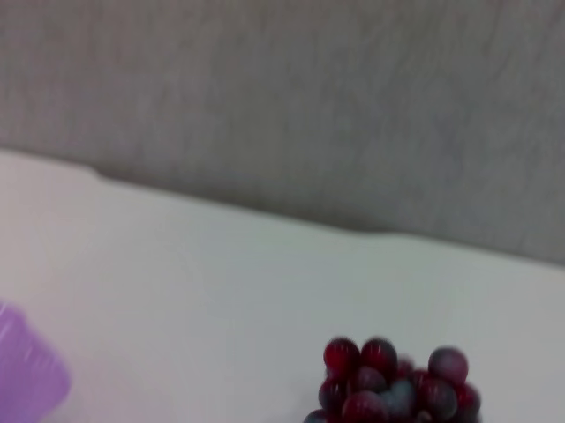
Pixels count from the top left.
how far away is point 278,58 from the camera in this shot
about 53.8cm

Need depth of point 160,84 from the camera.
about 60.4cm

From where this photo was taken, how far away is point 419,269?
about 47.6cm

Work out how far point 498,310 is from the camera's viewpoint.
about 44.0cm

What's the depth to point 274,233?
about 51.5cm

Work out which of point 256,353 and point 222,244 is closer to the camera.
point 256,353

